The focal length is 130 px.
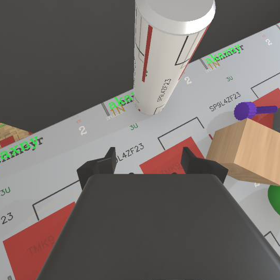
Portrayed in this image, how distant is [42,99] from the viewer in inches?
18.25

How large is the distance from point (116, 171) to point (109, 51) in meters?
0.42

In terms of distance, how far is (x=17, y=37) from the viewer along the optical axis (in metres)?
0.28

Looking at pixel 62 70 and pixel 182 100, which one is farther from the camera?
pixel 62 70

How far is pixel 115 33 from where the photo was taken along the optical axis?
376 millimetres

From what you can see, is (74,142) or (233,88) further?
(233,88)

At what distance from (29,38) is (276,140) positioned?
49.5 cm

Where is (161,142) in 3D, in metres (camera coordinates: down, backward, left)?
(0.003, -0.197, -0.035)

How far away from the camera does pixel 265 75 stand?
23.4 cm

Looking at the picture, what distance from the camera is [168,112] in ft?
0.68

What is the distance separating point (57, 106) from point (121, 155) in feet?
1.63

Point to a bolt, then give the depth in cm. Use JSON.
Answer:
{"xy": [250, 110], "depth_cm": 18.7}

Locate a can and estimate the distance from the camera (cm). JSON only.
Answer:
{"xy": [166, 44], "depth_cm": 8.4}

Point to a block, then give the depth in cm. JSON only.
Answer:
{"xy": [250, 152], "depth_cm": 14.1}

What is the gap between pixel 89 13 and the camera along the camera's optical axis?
0.30 meters

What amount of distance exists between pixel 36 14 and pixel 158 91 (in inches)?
13.25

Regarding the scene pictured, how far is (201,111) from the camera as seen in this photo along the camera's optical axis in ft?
0.69

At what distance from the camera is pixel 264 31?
25.6 cm

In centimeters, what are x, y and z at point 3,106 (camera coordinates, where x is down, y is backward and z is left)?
(-10.7, -41.2, 44.4)

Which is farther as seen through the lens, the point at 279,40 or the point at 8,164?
the point at 279,40
